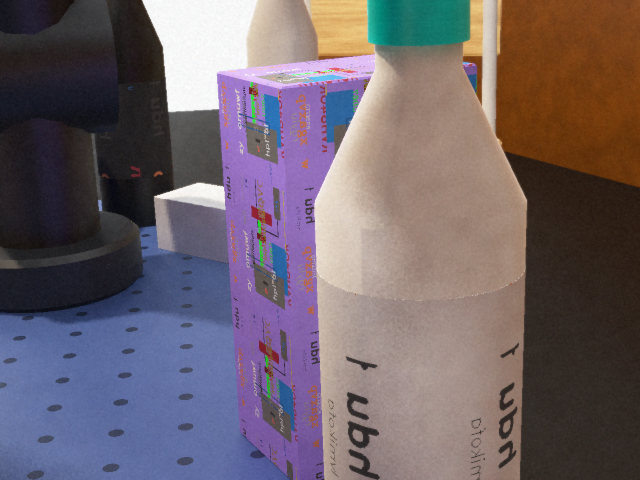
From where the picture was taken, point (544, 305) is about 240.2 centimeters away.
Point (444, 315) appears at a camera distance of 28.7 centimeters.
A string stretched from point (324, 245) to point (544, 305) would measure 217.4 centimeters.
Relative to the camera, point (119, 321) is deeper than point (480, 445) by 30.7 centimeters.
With point (324, 245) set to zero depth, point (226, 392) sits at 21.1 centimeters.
Point (178, 318) appears at a camera distance of 61.2 centimeters.
